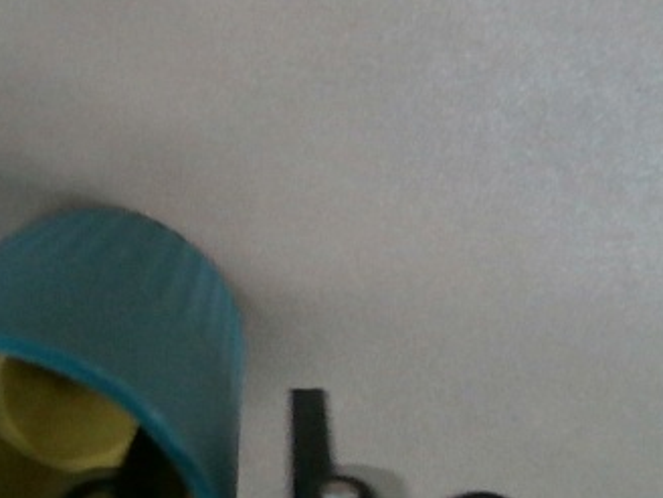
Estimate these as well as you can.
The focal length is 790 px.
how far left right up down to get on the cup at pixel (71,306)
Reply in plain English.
27 mm to the left and 35 mm up in the tool frame.
